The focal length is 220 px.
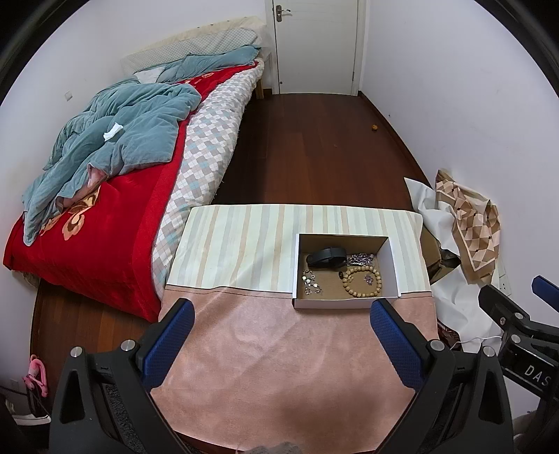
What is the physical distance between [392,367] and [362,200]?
945mm

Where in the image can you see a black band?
[327, 257]

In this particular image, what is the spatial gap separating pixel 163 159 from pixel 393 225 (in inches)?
26.37

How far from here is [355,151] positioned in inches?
52.85

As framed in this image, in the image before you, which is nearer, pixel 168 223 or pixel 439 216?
pixel 168 223

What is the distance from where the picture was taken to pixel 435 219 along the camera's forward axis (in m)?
0.719

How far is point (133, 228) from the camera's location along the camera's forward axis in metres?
0.421

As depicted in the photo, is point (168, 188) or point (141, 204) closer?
point (141, 204)

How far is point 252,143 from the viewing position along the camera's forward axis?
1.431 metres

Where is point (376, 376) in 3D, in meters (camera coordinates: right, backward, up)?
(0.171, -0.298, -0.251)

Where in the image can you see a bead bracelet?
(362, 281)

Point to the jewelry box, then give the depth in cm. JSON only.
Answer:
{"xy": [346, 304], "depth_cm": 34.2}

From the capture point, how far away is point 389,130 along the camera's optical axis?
145.0 cm

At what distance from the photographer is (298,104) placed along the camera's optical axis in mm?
1783

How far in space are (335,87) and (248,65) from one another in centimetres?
108.5

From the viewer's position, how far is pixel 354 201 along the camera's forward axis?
1.100 metres

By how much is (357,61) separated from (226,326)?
246.2cm

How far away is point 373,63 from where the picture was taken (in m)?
1.362

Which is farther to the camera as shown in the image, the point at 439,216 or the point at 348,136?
the point at 348,136

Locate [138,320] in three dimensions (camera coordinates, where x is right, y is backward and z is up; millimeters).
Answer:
(-680, -796, -398)
